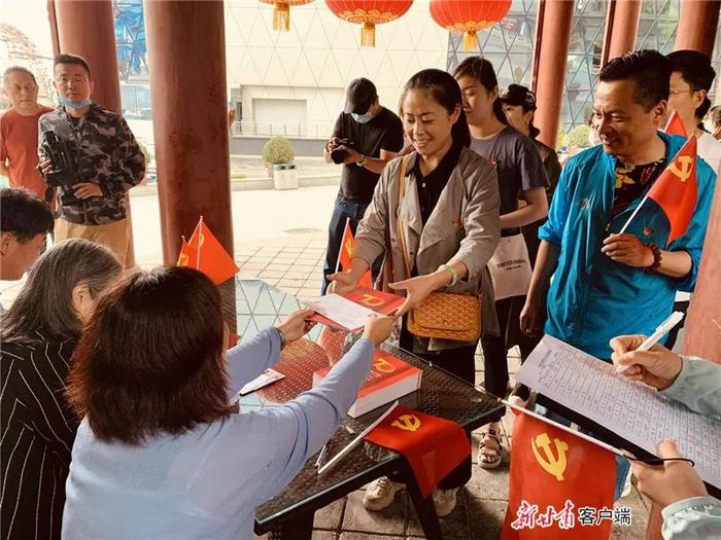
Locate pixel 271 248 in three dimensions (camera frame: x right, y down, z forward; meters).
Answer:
(-1.08, -0.26, 6.38)

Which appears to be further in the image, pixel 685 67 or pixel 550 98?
pixel 550 98

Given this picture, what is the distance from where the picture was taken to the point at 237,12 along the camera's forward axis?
19.0 m

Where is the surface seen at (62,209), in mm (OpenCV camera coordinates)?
(-1886, -384, 3314)

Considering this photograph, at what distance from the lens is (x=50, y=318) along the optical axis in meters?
1.29

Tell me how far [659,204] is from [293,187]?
1164cm

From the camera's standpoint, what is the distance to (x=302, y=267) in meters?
5.59

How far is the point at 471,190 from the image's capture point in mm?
1774

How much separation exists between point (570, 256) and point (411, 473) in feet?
3.02

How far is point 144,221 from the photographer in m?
8.09

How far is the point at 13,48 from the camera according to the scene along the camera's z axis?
30.4 feet

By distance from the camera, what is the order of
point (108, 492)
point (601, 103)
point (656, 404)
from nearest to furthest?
point (108, 492)
point (656, 404)
point (601, 103)

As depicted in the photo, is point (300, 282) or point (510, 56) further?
point (510, 56)

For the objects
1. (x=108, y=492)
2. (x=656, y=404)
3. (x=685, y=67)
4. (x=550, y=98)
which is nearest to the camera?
(x=108, y=492)

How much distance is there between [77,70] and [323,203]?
7.42 m

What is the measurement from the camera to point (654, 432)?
1.04m

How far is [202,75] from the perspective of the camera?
294 centimetres

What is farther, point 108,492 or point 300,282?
point 300,282

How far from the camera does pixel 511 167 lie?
7.77 ft

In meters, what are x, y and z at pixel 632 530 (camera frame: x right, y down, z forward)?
(1.04, 0.99, 2.00)

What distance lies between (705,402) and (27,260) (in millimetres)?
2337

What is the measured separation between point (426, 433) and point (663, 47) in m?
23.2

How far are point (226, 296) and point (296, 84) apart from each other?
64.7 feet
